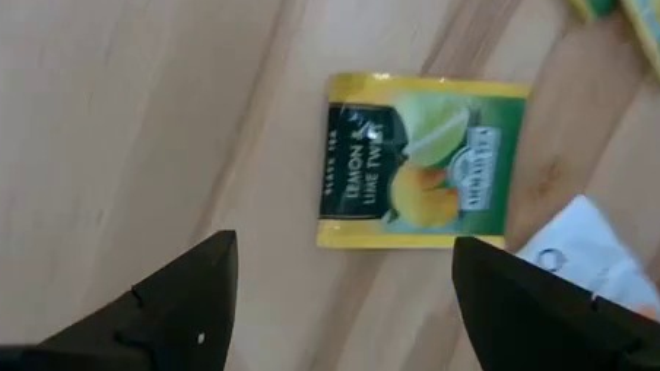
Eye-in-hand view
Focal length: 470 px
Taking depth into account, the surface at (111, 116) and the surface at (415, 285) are 13.7 centimeters apart.
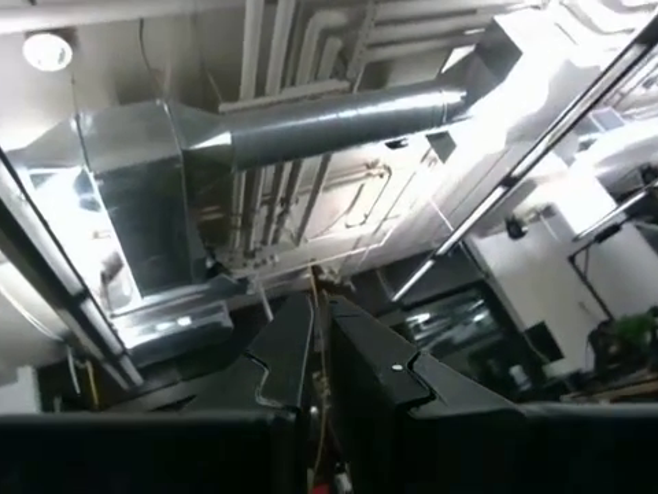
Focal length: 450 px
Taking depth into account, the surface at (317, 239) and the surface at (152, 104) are 160.8 centimeters apart.
